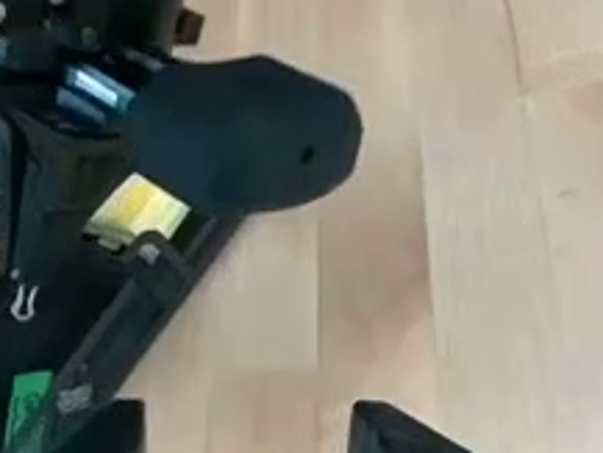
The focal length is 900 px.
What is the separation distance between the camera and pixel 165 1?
272 millimetres

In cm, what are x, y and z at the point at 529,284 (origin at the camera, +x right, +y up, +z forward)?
(8.7, -2.4, 36.8)

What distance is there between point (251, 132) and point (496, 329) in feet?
0.555

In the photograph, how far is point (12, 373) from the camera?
39.2cm

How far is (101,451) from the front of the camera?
0.084m

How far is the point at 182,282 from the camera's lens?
406mm

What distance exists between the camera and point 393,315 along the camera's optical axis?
0.377 meters

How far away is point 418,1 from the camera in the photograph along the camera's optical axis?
18.86 inches

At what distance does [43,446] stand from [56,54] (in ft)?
0.587

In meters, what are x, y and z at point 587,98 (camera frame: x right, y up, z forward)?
(0.121, 0.054, 0.413)

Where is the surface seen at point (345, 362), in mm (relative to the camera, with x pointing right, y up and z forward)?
(17, -56, 370)

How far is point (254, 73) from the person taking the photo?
251 mm

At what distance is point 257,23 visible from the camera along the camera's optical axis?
19.96 inches

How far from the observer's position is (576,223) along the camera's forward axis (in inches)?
14.91

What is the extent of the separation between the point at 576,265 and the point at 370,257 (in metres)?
0.082

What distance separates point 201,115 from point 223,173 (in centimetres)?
1.6
